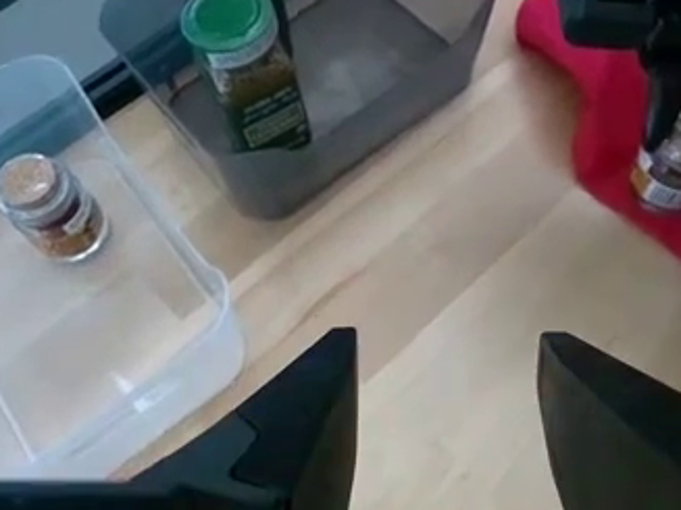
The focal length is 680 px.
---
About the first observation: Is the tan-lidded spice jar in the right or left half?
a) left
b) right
a

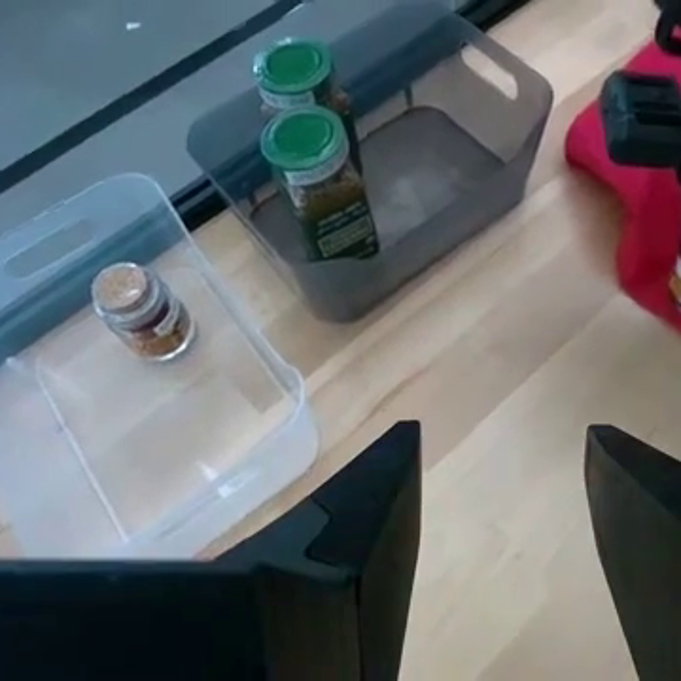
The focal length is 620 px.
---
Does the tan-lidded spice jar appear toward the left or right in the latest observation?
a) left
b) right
a

